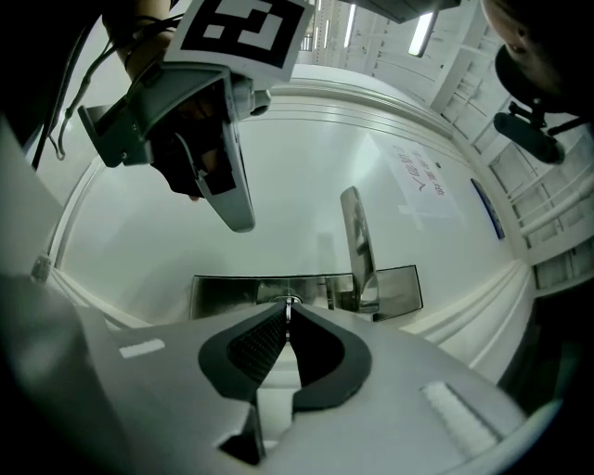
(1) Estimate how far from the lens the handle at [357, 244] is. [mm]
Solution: Maybe 129 mm.
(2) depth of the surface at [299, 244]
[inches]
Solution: 7.6 in from the camera.
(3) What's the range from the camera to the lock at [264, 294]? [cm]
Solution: 15.9 cm.
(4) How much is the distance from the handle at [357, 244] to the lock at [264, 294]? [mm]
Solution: 120 mm
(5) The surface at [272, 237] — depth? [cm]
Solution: It's 19.7 cm away.
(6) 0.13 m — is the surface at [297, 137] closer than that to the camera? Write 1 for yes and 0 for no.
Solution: 0
